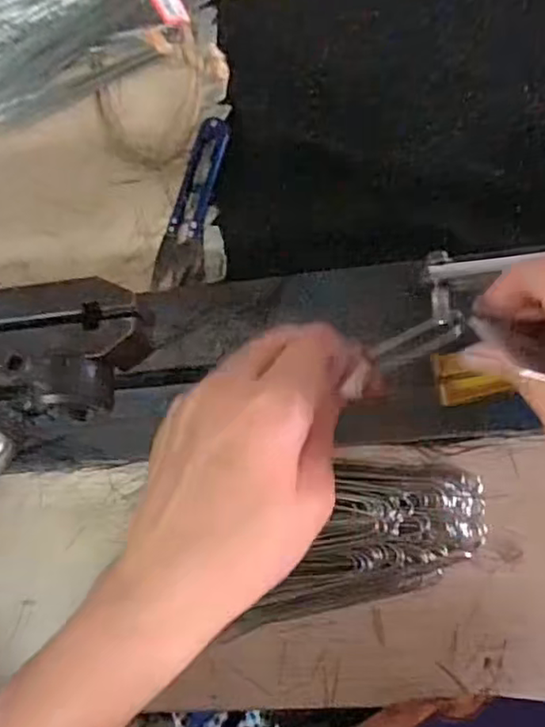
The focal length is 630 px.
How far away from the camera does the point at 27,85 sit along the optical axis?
0.471 metres

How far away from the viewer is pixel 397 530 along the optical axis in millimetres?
343

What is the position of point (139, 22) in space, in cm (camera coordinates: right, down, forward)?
(-8.7, -22.1, 45.7)

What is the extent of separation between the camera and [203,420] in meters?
0.221

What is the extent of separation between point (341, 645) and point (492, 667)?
0.298 feet

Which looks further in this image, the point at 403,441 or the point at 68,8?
the point at 68,8

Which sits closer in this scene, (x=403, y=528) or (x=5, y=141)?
(x=403, y=528)

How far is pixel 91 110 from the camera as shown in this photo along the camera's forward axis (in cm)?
46.6

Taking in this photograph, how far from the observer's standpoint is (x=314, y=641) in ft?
1.229

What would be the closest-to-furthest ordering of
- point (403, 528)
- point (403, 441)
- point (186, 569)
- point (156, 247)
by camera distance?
point (186, 569) → point (403, 528) → point (403, 441) → point (156, 247)

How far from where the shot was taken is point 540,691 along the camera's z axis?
34.8cm

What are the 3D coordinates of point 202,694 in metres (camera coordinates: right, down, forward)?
(-0.045, 0.210, 0.377)

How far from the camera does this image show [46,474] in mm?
418

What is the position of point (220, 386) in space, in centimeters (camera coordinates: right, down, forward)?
(-1.8, 0.9, 22.4)

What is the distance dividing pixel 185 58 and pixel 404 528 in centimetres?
31.6

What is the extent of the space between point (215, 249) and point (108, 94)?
0.136 meters

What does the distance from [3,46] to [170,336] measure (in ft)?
0.849

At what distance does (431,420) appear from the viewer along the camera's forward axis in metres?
0.395

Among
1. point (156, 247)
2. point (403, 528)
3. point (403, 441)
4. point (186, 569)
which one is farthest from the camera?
point (156, 247)

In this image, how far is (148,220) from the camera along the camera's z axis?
0.447 m
